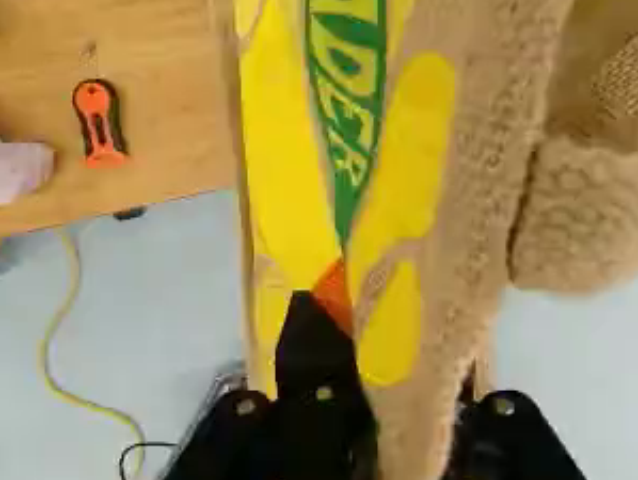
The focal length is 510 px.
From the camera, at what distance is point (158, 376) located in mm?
1354

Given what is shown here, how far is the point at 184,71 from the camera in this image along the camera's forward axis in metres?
0.608

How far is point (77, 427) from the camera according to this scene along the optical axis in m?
1.368

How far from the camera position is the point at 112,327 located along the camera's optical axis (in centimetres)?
133.9

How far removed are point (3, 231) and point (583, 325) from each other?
129.1cm

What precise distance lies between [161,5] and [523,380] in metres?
1.223

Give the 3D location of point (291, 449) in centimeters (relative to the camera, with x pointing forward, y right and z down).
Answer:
(12.1, -0.6, 4.6)

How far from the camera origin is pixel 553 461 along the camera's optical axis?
0.364 feet

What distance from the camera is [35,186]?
1.959ft

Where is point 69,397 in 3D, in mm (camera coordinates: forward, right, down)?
(1359, -605, 379)

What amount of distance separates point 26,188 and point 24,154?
3.7cm

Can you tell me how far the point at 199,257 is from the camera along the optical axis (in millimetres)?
1320

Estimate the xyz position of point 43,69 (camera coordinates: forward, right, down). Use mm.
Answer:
(608, -317, -199)

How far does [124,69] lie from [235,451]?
0.584 metres

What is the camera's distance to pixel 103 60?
0.607 metres

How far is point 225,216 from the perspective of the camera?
4.267 feet
